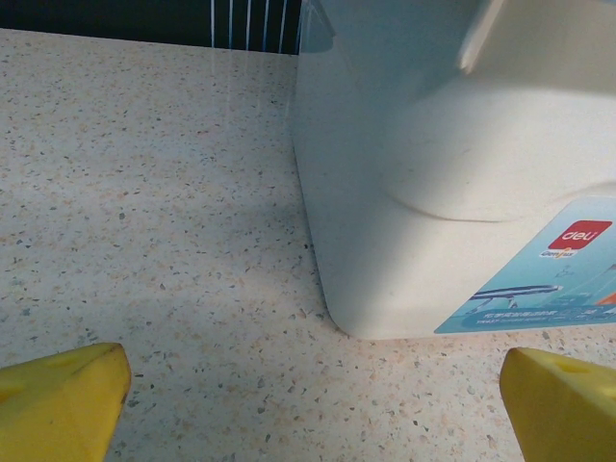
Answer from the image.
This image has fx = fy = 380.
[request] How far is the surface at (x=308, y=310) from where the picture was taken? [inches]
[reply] Approximately 8 inches
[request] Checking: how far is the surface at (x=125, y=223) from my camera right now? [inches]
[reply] Approximately 8 inches
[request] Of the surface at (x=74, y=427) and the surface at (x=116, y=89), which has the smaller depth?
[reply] The surface at (x=74, y=427)
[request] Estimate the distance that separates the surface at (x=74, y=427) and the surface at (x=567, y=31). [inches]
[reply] Approximately 5 inches
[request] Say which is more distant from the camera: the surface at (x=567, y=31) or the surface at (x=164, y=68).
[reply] The surface at (x=164, y=68)
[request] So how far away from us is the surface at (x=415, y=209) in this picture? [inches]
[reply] Approximately 4 inches
